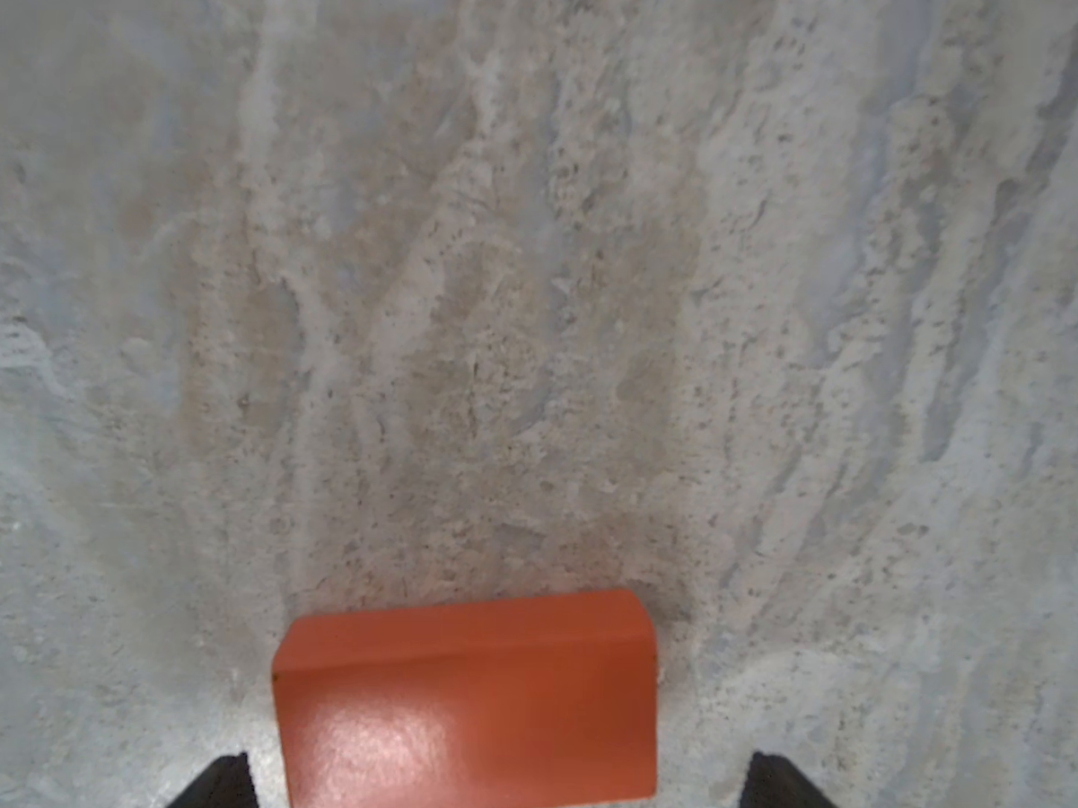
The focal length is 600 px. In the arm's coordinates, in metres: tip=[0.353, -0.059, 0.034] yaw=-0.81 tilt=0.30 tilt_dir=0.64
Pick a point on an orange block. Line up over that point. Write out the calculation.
Orange block: pixel (462, 709)
Spot straight below the gripper: (485, 778)
Gap right in the picture ≈ -0.004 m
Gap up in the picture ≈ 0.012 m
Picture right, in the arm's axes = (cos(yaw), sin(yaw)) = (cos(-0.81), sin(-0.81)) = (0.689, -0.724)
Picture up, in the arm's axes = (-sin(yaw), cos(yaw)) = (0.724, 0.689)
Move = gap right × picture right + gap up × picture up = -0.004 × (0.689, -0.724) + 0.012 × (0.724, 0.689) = (0.006, 0.011) m
New position = tip + move = (0.353, -0.059) + (0.006, 0.011) = (0.359, -0.048) m
Distance to move = √(0.006² + 0.011²) = 0.013 m
Lined up before moving (within 0.02 m)? 0.013 < 0.02, so yes
